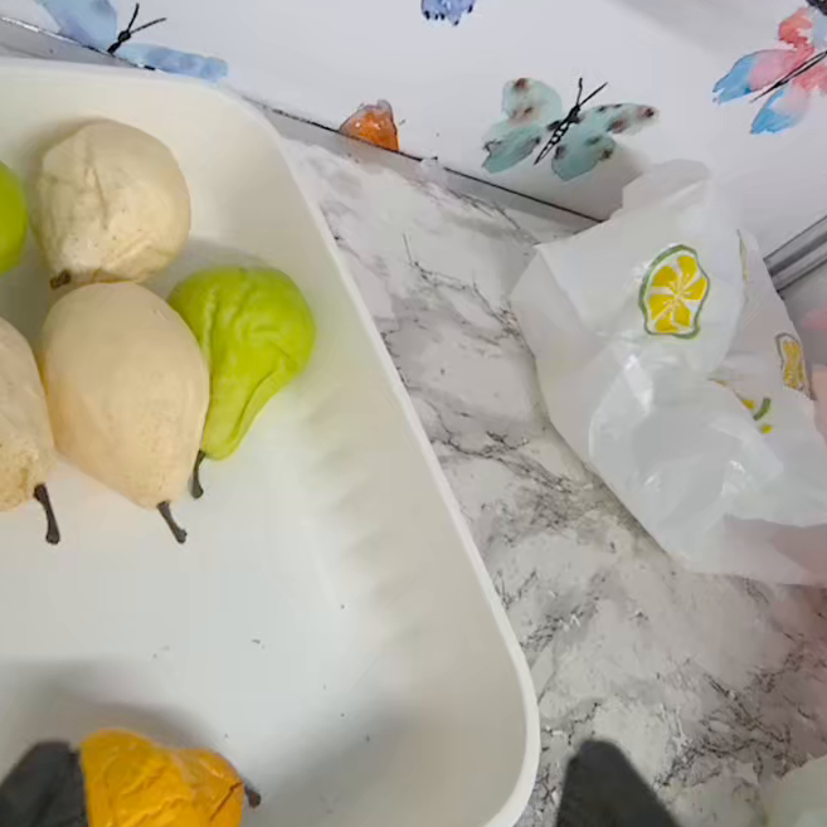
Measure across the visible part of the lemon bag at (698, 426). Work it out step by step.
Physical size ≈ 25.7 cm
Endpoints: (601, 223), (772, 581)
Apparent size = sqrt((772 - 601)^2 + (581 - 223)^2) = 397 px
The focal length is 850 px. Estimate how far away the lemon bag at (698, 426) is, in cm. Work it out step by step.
Depth = focal length * physical size / apparent size = 850 * 25.7 / 397 = 55.0 cm
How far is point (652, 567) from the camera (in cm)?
55.9
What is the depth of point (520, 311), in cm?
59.5
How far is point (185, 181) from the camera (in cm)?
41.5
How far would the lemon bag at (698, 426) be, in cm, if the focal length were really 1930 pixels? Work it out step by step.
Depth = focal length * physical size / apparent size = 1930 * 25.7 / 397 = 124.9 cm
